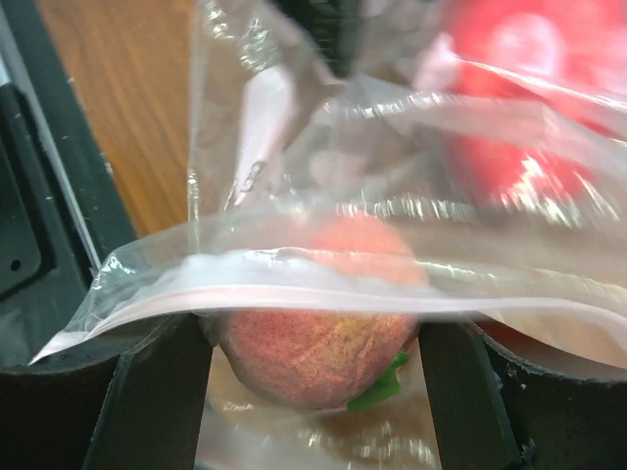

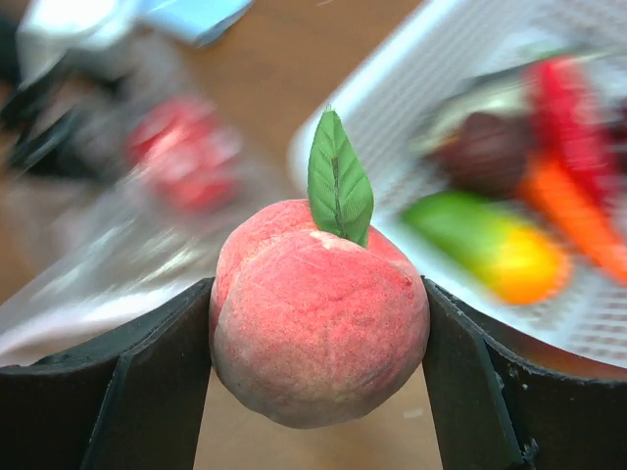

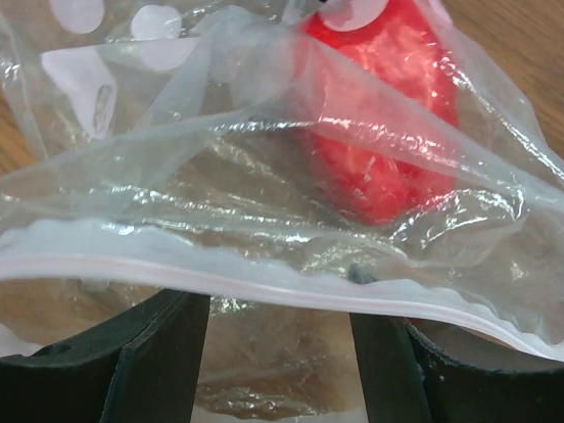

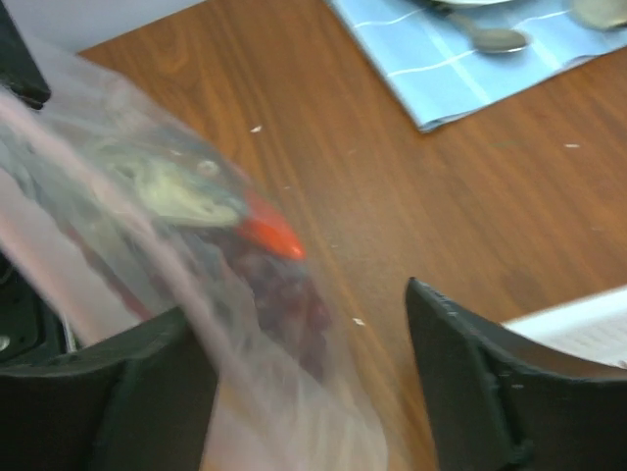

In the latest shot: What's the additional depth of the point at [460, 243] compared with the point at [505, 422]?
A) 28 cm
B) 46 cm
A)
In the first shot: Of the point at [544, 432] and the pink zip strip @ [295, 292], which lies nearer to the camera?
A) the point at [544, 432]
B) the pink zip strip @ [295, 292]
A)
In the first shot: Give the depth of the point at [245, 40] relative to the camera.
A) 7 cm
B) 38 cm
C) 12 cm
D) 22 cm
D)
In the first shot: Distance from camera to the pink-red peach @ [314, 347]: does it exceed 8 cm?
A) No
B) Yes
B)
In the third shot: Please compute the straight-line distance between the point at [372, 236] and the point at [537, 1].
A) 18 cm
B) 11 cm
A)
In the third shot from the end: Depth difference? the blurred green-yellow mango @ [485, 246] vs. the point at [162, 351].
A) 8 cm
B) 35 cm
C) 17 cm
C)
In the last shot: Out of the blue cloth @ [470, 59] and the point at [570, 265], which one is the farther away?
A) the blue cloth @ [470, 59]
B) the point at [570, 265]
A)
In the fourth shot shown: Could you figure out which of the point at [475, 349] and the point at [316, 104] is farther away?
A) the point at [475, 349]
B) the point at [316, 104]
B)
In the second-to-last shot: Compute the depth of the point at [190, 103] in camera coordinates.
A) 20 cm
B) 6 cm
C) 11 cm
A)
